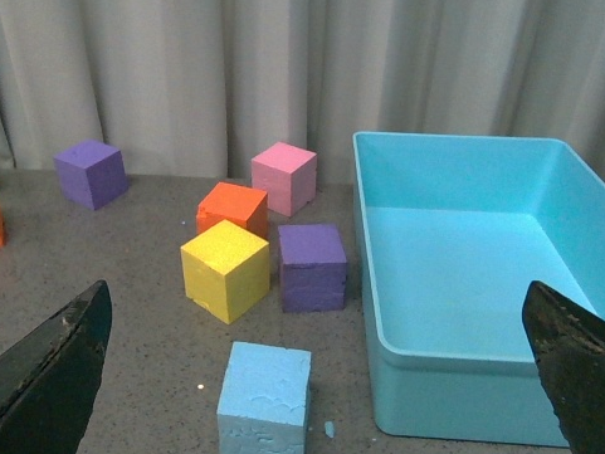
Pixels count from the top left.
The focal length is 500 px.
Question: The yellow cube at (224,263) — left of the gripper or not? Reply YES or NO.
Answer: YES.

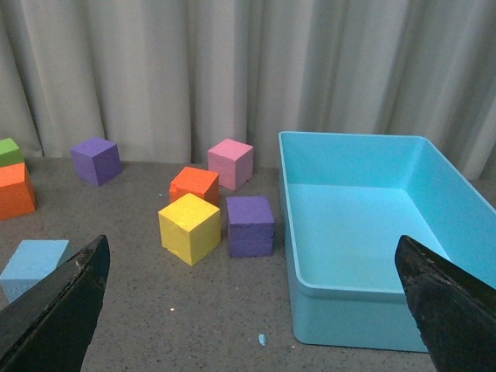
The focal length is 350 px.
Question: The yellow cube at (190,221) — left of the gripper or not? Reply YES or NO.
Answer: YES.

